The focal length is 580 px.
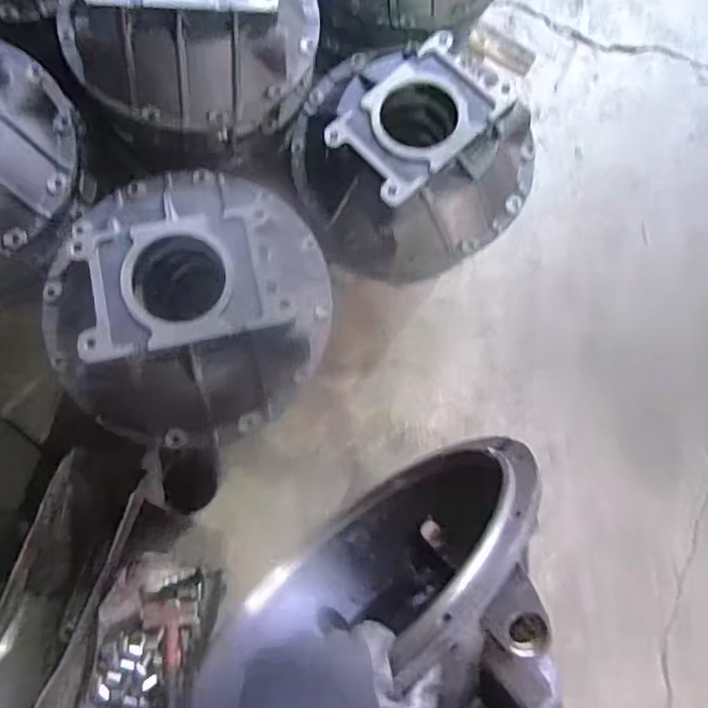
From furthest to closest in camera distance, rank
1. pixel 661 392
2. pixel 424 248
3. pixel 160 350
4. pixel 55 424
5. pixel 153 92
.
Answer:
pixel 661 392 → pixel 55 424 → pixel 424 248 → pixel 153 92 → pixel 160 350

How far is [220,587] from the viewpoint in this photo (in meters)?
1.146

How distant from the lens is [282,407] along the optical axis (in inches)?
31.19

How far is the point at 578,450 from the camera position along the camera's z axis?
4.124 ft

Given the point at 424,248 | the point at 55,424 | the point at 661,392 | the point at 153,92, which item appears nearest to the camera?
the point at 153,92

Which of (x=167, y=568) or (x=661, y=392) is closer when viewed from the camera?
(x=167, y=568)

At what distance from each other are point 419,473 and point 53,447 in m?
0.784

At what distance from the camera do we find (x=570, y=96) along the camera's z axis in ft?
4.348

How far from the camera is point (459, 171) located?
32.37 inches

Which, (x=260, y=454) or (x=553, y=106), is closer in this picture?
(x=260, y=454)

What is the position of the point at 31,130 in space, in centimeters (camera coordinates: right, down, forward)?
(-44.1, -30.6, 73.8)

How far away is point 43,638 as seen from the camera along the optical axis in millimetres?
1076

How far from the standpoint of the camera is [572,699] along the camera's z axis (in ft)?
3.916

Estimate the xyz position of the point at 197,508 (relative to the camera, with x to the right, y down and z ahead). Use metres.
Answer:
(-0.309, 0.296, 1.134)

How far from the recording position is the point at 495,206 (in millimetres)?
895

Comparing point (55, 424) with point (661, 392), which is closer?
point (55, 424)

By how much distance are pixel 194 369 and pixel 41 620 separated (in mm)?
732

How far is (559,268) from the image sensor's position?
1.292 m

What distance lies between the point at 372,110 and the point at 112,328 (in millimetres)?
480

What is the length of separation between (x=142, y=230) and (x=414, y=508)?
0.466m

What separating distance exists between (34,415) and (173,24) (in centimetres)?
82.0

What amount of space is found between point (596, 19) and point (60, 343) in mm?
1390

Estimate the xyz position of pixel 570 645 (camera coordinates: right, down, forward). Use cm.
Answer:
(41.1, 55.7, 120.2)
